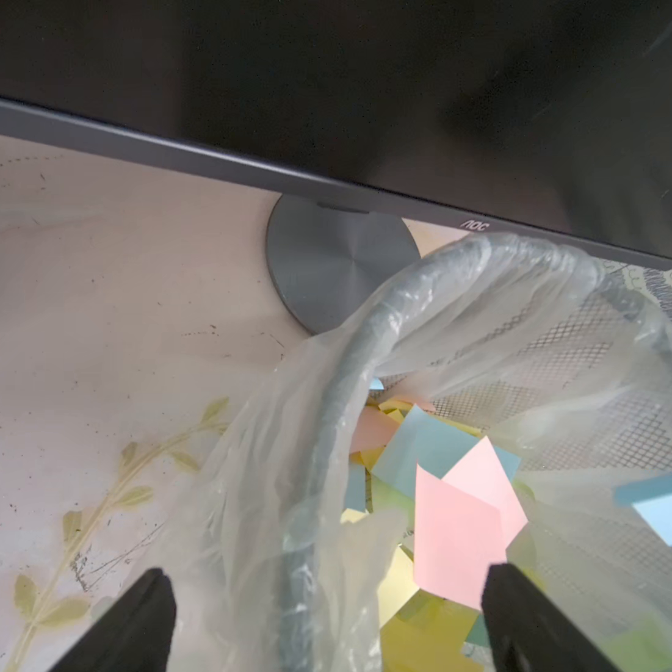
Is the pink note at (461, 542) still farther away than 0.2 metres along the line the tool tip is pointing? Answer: no
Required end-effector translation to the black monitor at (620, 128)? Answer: right 0.163 metres, up 0.091 metres, forward 0.197 metres
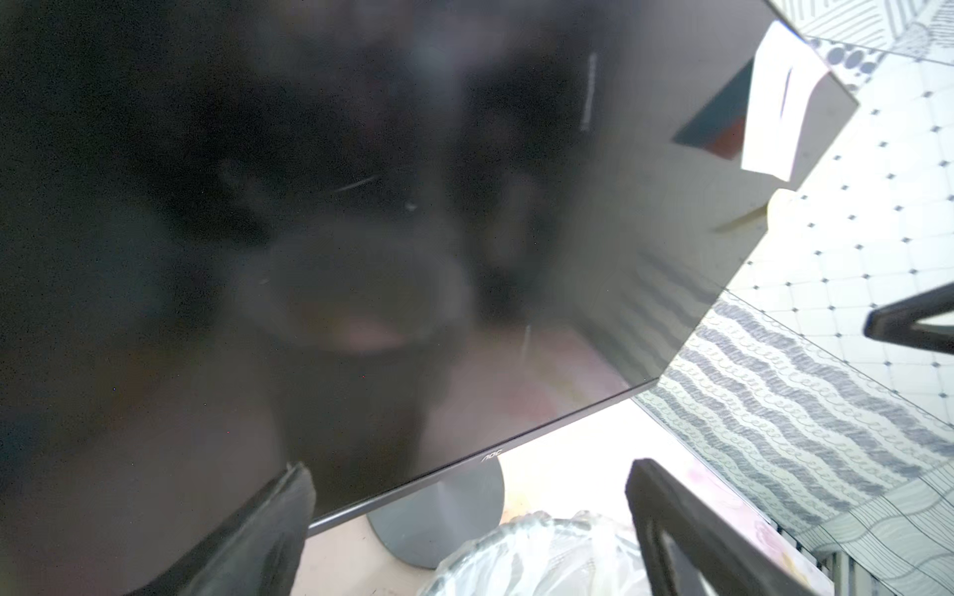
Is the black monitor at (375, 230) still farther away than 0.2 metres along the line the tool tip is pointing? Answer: no
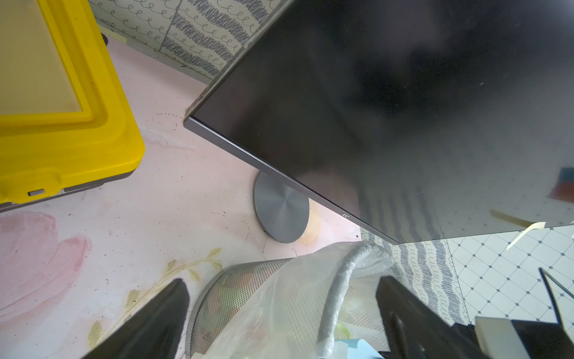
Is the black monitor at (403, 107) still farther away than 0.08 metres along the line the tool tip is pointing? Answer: yes
